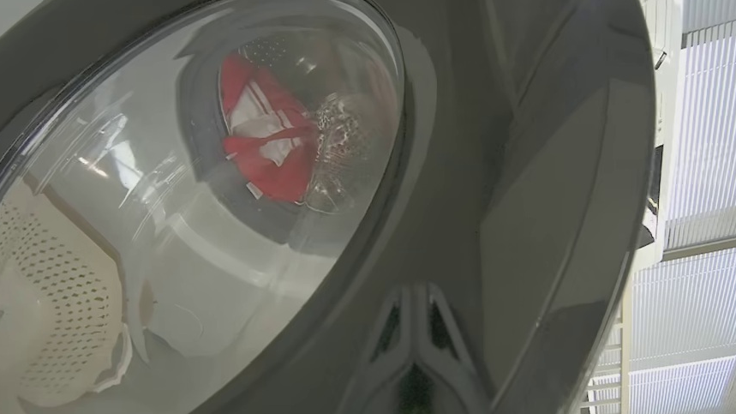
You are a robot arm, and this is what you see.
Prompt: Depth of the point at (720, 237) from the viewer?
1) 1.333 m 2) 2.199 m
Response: 1

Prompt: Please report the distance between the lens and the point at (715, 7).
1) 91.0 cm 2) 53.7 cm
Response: 1

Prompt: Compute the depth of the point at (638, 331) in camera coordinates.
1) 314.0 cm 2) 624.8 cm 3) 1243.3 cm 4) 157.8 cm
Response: 4

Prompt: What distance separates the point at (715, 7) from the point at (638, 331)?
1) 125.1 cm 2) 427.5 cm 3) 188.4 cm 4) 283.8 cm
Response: 1

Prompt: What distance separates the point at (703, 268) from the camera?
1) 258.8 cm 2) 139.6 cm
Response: 2

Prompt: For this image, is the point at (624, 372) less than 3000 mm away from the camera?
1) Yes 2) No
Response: 1

